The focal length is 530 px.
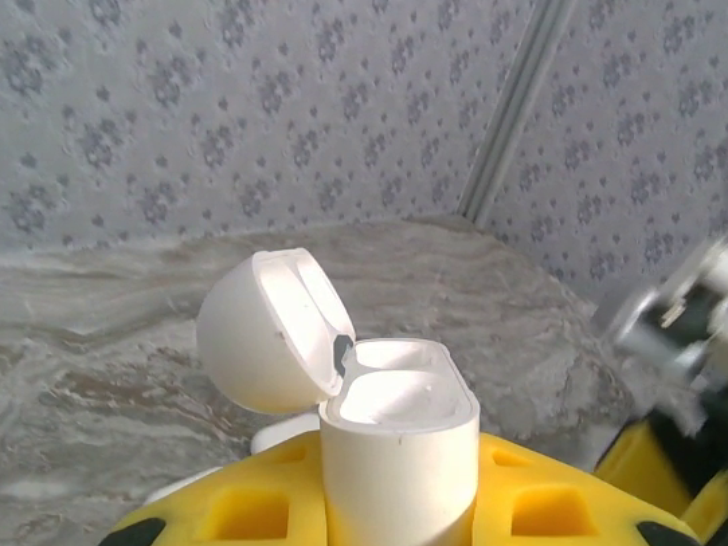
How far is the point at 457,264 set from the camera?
72.4cm

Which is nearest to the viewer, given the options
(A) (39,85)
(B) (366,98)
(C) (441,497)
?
(C) (441,497)

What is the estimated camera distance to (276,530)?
0.066 meters

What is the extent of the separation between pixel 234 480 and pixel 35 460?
319 millimetres

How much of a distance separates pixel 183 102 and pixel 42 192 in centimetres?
15.5

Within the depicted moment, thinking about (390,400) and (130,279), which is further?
(130,279)

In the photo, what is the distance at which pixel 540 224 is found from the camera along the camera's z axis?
0.865m

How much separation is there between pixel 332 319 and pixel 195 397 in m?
0.340

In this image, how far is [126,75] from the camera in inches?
18.73

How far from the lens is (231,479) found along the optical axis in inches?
2.77

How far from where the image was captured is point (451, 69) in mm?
732

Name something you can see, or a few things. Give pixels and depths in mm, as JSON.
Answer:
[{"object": "white charging case", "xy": [398, 462], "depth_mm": 58}]

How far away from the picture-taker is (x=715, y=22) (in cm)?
64.7

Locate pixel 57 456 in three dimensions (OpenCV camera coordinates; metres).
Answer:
(-0.187, 0.112, 0.326)

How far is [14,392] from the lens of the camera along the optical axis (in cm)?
35.7

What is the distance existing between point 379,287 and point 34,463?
374 mm

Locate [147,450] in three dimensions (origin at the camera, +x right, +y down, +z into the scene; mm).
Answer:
(-141, 116, 347)

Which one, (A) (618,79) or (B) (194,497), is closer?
(B) (194,497)
